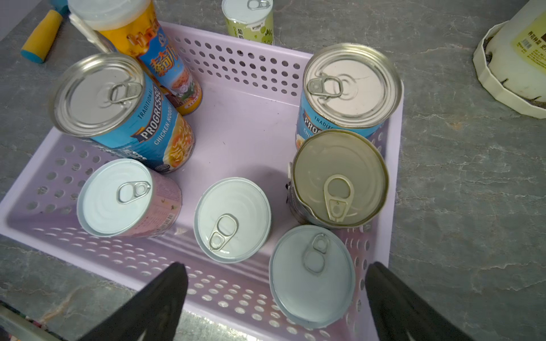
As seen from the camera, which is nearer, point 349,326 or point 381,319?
point 381,319

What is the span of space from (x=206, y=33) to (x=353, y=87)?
185mm

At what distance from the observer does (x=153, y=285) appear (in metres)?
0.08

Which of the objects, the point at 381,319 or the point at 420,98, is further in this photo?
the point at 420,98

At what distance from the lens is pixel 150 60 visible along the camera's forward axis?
0.20m

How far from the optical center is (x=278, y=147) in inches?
10.62

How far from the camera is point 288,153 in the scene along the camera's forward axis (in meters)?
0.27

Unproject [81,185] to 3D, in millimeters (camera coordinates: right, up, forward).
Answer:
(-224, -22, 221)

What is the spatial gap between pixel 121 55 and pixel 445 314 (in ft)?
1.37

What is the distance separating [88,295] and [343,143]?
319mm

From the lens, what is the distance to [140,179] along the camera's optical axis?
0.651 feet

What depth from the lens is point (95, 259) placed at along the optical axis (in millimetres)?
161

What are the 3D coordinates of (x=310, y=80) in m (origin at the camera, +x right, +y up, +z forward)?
(0.032, 0.071, 0.171)

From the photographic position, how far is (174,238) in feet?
0.78

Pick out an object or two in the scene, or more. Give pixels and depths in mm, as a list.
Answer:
- lilac basket [242,118]: 285 mm

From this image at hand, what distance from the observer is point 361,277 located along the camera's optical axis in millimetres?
163

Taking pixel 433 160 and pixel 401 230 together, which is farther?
pixel 433 160

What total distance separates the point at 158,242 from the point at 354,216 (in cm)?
22.8
